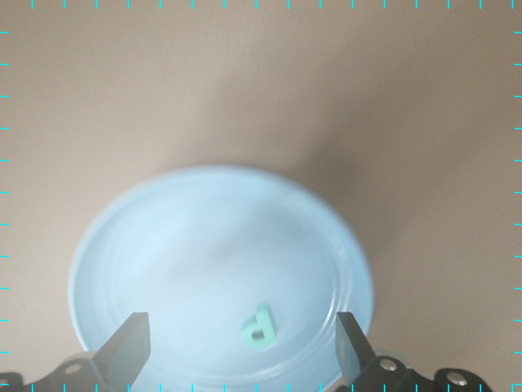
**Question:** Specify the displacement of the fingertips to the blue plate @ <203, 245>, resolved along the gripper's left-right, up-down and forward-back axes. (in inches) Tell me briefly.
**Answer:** You'd move 1.2 in left, 1.1 in up and 2.1 in forward.

